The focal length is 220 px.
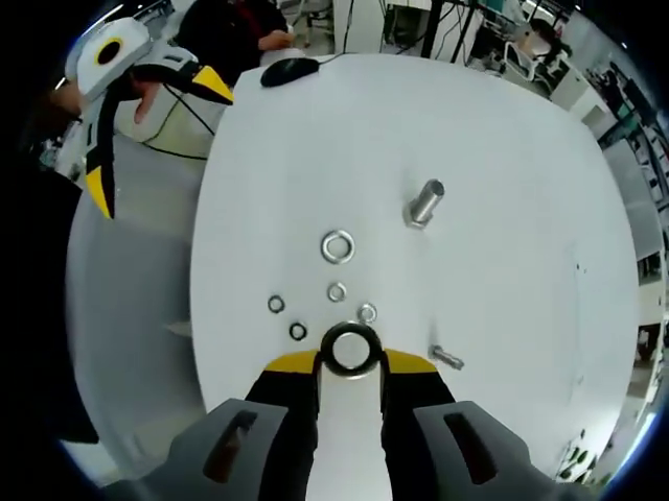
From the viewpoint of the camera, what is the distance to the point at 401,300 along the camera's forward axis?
8.52 inches

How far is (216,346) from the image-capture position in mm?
210

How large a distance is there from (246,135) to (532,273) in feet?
1.469

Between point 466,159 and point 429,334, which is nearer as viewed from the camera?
point 429,334

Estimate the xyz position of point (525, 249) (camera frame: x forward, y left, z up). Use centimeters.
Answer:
(22.2, -24.4, 0.7)

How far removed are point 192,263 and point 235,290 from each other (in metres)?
0.075

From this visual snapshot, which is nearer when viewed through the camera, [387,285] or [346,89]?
[387,285]

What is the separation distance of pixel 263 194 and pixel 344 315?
6.56 inches

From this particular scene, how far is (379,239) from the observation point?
0.756ft

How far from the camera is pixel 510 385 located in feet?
0.606

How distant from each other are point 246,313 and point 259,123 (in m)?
0.268

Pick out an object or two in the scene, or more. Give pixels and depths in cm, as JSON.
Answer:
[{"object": "small bolt", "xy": [446, 358], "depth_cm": 17.0}, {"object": "large washer", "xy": [350, 350], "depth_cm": 20.7}]

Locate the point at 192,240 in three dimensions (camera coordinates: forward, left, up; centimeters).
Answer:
(24.0, 19.2, 1.9)

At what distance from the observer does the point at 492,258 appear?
0.727 feet

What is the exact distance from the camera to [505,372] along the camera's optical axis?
19.0 cm

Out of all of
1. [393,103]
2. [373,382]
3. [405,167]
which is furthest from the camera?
[393,103]

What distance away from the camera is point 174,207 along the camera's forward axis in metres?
0.230

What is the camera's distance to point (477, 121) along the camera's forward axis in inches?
10.58
